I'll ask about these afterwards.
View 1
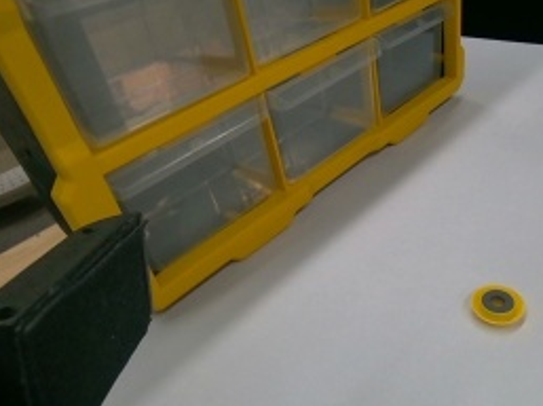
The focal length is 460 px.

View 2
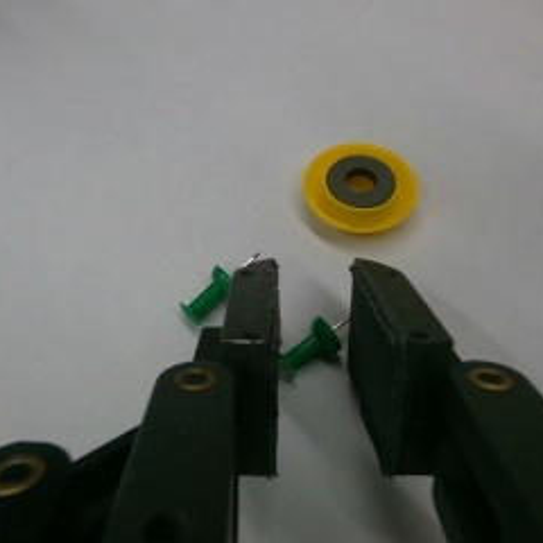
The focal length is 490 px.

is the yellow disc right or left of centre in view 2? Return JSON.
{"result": "right"}

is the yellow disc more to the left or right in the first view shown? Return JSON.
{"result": "right"}

